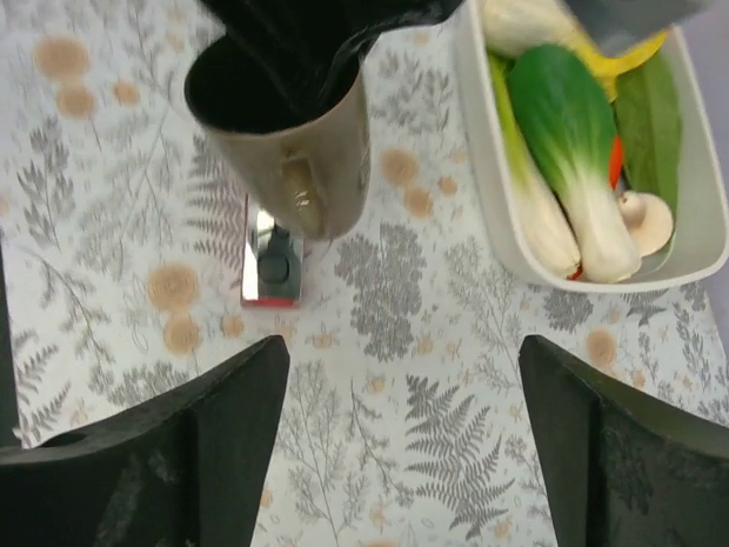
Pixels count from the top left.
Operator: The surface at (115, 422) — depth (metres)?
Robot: Estimated at 0.086 metres.
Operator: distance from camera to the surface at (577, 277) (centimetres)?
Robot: Somewhere near 49.9 centimetres.
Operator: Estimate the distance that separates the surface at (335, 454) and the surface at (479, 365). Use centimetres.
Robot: About 15.9 centimetres, straight-line.
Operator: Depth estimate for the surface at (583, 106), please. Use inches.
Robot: I'd say 18.5 inches.
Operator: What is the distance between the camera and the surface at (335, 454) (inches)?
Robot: About 17.1 inches from the camera.
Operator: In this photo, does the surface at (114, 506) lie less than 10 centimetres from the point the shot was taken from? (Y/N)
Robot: Y
